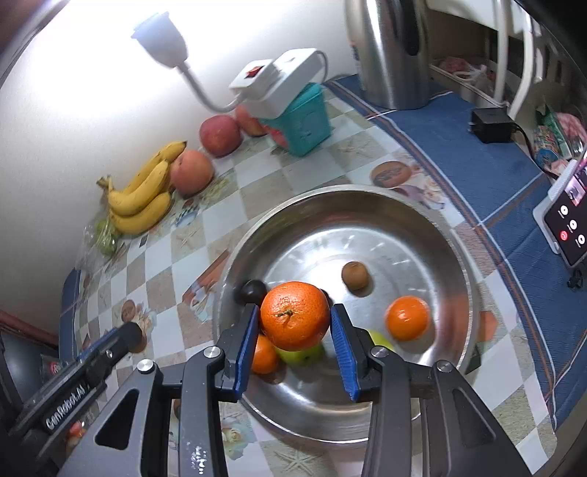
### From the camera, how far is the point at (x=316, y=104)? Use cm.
23.6

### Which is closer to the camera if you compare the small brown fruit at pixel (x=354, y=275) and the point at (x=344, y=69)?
small brown fruit at pixel (x=354, y=275)

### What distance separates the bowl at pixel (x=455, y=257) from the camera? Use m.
0.149

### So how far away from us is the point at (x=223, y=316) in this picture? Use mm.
205

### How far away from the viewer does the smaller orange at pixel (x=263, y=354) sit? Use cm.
17.3

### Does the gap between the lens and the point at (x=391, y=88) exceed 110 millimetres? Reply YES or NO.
YES.

